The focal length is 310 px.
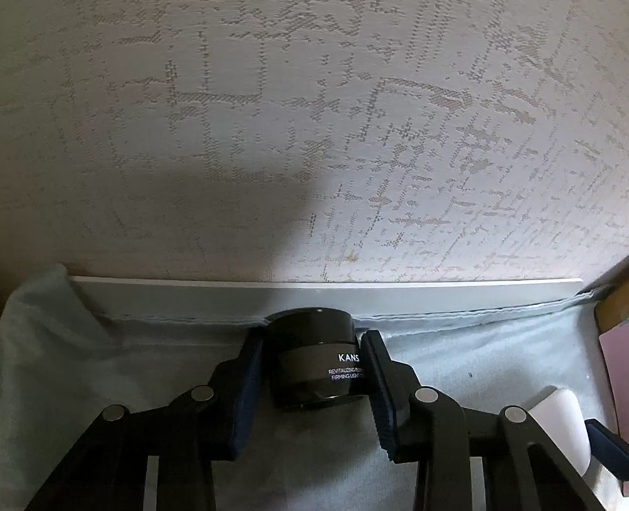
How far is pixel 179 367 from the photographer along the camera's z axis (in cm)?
11.2

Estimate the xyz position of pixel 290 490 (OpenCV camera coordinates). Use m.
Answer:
(-0.009, 0.089, 0.090)

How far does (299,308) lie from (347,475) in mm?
71

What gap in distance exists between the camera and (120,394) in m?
0.100

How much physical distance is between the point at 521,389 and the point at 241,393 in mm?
146

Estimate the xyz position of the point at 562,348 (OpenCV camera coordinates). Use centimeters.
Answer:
(16.8, 5.8, 14.8)

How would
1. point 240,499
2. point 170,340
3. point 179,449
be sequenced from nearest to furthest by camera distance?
point 179,449 → point 240,499 → point 170,340

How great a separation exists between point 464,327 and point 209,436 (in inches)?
5.26

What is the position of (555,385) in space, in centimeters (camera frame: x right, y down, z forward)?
(14.8, 7.5, 12.9)

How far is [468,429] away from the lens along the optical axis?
6.5 cm

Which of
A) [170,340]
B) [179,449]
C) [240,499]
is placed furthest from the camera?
[170,340]

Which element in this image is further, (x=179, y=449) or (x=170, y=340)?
(x=170, y=340)

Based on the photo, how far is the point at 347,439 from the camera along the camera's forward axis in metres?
0.106

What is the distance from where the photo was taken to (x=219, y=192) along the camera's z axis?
2.84 inches

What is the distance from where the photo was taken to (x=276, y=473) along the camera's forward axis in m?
0.094

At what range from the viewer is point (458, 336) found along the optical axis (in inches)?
5.57

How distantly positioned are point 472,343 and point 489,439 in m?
0.087

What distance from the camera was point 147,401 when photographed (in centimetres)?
10.1

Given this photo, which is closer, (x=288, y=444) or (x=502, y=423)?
(x=502, y=423)

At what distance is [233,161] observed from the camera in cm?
6.6

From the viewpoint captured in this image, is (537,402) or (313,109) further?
(537,402)

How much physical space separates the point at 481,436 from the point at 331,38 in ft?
0.326

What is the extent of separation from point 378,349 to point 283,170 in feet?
0.225
